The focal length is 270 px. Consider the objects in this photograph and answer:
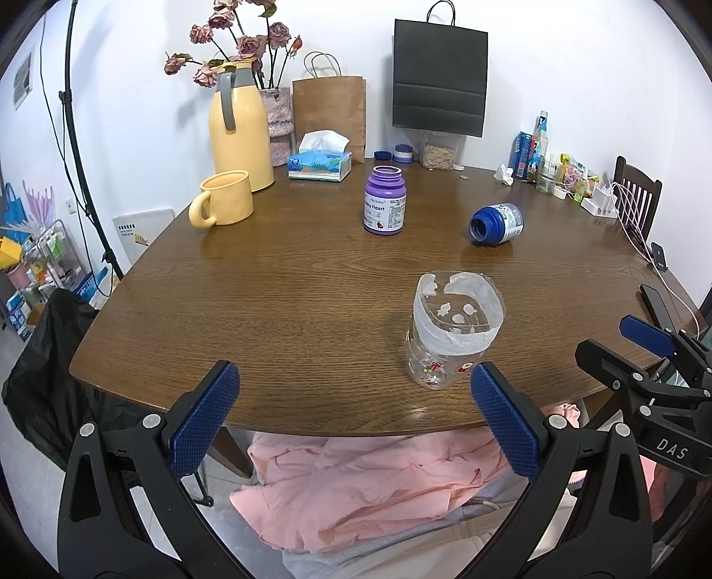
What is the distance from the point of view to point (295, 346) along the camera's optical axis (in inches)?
10.42

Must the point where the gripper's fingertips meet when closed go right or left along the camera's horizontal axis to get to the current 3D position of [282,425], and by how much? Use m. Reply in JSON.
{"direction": "left", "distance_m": 0.059}

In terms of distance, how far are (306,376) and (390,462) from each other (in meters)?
0.132

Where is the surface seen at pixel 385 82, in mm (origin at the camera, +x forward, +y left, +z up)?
(646, -93, 599)

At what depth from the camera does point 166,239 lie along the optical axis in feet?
1.397

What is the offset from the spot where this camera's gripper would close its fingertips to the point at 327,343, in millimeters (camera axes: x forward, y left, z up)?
(138, 26, -23)

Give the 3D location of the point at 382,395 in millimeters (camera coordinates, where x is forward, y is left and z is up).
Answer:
(226, -25, -96)

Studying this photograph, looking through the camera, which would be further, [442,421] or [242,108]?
[242,108]

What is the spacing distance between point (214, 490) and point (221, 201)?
36.76 inches

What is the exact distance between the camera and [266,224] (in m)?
0.455

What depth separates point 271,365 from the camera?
245 mm

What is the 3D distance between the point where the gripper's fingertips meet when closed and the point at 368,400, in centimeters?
11.2

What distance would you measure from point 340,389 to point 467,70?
2.521ft

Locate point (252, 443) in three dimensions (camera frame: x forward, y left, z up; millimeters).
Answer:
(349, 154, -241)

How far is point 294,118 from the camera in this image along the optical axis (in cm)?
68.5

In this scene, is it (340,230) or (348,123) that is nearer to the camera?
(340,230)

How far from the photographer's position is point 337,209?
49.5cm

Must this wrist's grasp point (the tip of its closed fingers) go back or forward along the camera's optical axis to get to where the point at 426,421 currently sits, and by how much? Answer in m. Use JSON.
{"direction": "forward", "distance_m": 0.075}

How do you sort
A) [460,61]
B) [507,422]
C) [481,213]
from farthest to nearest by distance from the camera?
[460,61], [481,213], [507,422]

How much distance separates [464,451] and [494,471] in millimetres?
69

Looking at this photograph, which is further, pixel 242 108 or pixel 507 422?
pixel 242 108

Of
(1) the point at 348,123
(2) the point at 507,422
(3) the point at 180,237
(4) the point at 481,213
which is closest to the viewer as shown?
(2) the point at 507,422

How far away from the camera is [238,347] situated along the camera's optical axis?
26.0cm

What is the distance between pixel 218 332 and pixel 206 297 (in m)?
0.067

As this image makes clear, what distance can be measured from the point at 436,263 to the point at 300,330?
0.210 metres

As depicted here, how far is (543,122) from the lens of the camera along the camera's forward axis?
2.111 feet

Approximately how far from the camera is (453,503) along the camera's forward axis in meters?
0.237
